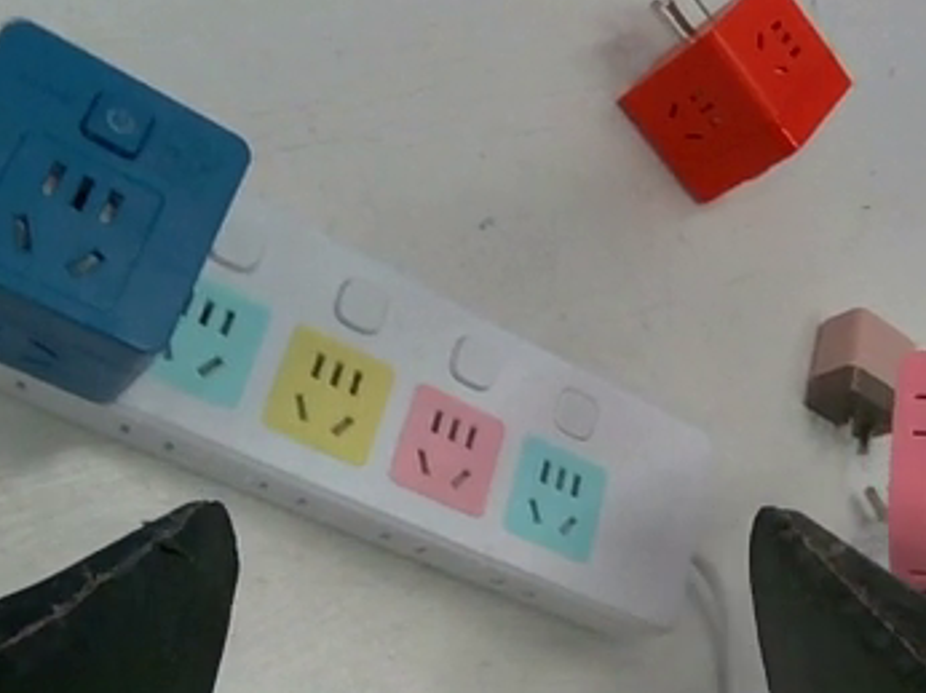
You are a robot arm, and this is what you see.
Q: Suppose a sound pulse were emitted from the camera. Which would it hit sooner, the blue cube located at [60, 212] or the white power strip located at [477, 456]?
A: the blue cube
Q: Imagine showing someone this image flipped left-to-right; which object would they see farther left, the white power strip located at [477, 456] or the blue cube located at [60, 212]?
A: the white power strip
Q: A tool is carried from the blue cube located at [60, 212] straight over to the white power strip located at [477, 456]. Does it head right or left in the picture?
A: right
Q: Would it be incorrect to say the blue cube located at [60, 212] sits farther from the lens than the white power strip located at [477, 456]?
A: yes
